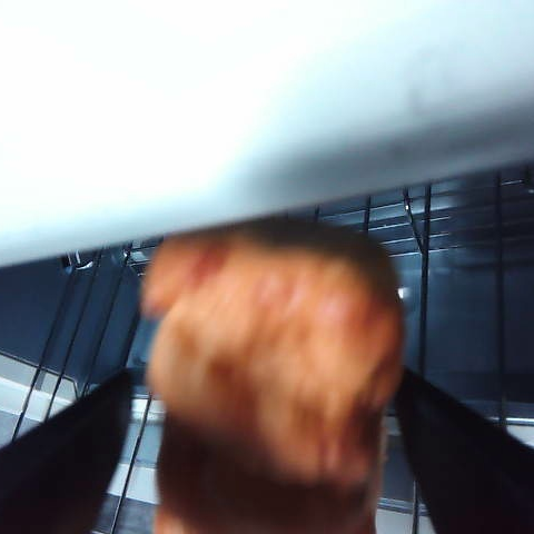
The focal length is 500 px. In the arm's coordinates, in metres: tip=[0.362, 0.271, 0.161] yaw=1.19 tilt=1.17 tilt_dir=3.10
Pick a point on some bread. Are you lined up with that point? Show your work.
Bread: at (269, 368)
Going straight down, the gripper lands at: (265, 385)
Offset right in the image ≈ 0.017 m
Offset up in the image ≈ -0.009 m, ignoring height (the point only appears above the landing spot because of the viewpoint)
Image right, in the arm's axes = (cos(yaw), sin(yaw)) = (cos(1.19), sin(1.19)) = (0.372, 0.928)
Image up, in the arm's axes = (-sin(yaw), cos(yaw)) = (-0.928, 0.372)
Move = offset right × image right + offset up × image up = 0.017 × (0.372, 0.928) + (-0.009) × (-0.928, 0.372) = (0.015, 0.012) m
New position = tip + move = (0.362, 0.271) + (0.015, 0.012) = (0.377, 0.283) m
Length of the move = √(0.015² + 0.012²) = 0.019 m
Lined up (within 0.02 m)? 0.019 < 0.02, so yes
